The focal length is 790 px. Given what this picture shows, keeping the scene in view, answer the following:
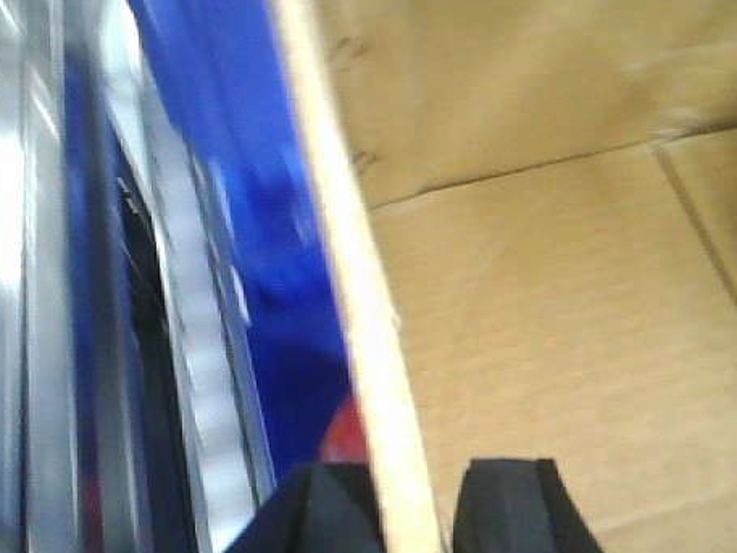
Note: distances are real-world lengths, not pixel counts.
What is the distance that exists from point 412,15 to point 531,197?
0.393 ft

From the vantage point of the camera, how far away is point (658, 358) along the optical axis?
1.029 ft

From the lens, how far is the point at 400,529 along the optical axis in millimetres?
97

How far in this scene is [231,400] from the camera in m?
0.46

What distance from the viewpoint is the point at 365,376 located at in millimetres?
113

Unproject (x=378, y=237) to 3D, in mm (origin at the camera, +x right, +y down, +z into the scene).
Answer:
(4, -17, 349)

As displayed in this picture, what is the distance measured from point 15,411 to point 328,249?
355 millimetres

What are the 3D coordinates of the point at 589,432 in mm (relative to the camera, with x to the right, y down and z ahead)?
(85, 60, 302)

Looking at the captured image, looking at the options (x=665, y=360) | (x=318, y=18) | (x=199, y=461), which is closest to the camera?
(x=318, y=18)

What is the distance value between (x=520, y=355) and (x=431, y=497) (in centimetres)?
22.3

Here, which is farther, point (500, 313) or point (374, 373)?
point (500, 313)

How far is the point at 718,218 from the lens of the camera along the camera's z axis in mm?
346

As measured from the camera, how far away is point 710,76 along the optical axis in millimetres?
333

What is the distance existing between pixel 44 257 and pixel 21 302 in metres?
0.03

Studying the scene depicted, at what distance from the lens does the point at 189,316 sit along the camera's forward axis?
1.606ft

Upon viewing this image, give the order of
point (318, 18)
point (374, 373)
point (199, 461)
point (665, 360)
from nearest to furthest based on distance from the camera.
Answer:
point (374, 373) → point (318, 18) → point (665, 360) → point (199, 461)

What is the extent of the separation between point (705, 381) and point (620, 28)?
5.53 inches

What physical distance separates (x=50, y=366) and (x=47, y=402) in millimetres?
22

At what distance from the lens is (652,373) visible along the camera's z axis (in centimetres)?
31.1

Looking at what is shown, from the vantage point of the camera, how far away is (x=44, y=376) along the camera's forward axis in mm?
440

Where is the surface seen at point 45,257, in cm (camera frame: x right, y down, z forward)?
(-19.1, -1.1, 48.5)

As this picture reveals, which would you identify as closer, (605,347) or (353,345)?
(353,345)

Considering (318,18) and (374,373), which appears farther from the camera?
(318,18)
